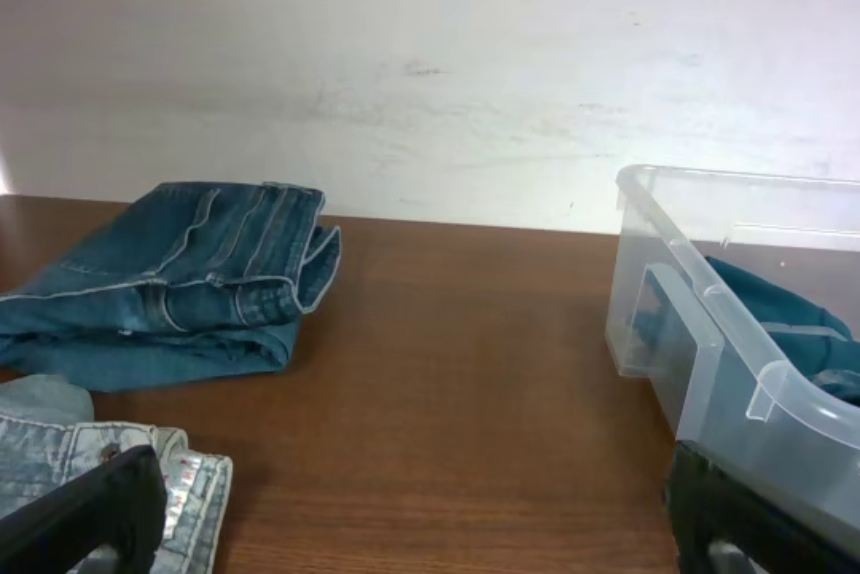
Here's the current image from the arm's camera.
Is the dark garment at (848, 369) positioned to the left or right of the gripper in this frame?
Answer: Looks like right.
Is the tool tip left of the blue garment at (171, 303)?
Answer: No.
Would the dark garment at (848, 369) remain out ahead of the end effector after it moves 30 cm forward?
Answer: No.
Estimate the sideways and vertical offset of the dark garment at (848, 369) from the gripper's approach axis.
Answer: The sideways and vertical offset from the gripper's axis to the dark garment at (848, 369) is 0.258 m to the right and 0.107 m down.
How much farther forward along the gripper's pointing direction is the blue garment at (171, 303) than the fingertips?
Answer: Roughly 0.235 m.
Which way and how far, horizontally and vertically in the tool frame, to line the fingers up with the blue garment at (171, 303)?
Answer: It's 0.167 m to the left and 0.090 m down.
